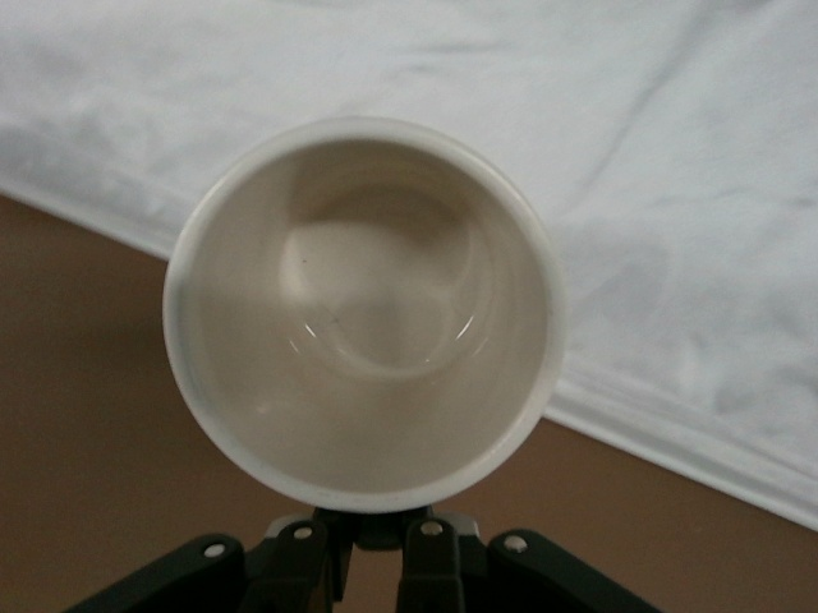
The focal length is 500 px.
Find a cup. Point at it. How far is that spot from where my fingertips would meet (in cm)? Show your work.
Where the fingertips would meet: pixel (379, 488), depth ≈ 16.4 cm
Cup: pixel (364, 294), depth ≈ 20.6 cm
Forward = object depth - fingertip depth = 20.6 - 16.4 = 4.2 cm
Right of the fingertips ≈ -0.9 cm
Down from the fingertips ≈ -6.6 cm
Straight-line distance = sqrt(forward^2 + right^2 + down^2) = sqrt(4.2^2 + (-0.9)^2 + (-6.6)^2) = 7.9 cm
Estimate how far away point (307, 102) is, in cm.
33.2
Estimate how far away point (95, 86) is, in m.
0.340
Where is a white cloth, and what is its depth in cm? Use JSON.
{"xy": [655, 124], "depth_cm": 31.7}
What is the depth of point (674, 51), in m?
0.309
